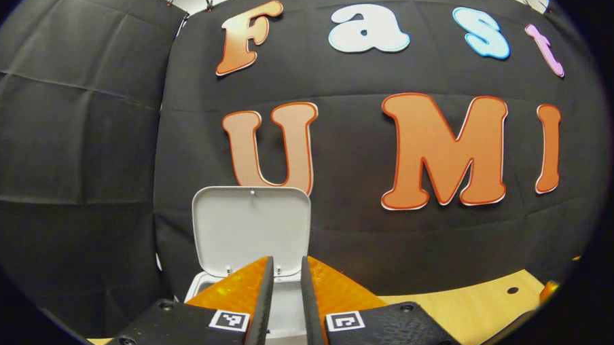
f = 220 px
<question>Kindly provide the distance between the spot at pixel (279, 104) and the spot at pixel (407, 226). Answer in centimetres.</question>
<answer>My estimate is 54.0 cm.</answer>
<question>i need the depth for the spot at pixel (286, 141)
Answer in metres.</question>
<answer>Looks like 0.584 m.</answer>
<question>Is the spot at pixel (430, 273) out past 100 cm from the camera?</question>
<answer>No.</answer>
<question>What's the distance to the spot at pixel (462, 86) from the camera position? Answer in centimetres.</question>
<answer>Close to 45.5 cm.</answer>
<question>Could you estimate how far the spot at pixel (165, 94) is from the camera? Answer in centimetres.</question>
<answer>The spot at pixel (165, 94) sits about 70.4 cm away.</answer>
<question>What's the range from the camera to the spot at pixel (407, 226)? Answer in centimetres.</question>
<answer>Roughly 54.2 cm from the viewpoint.</answer>
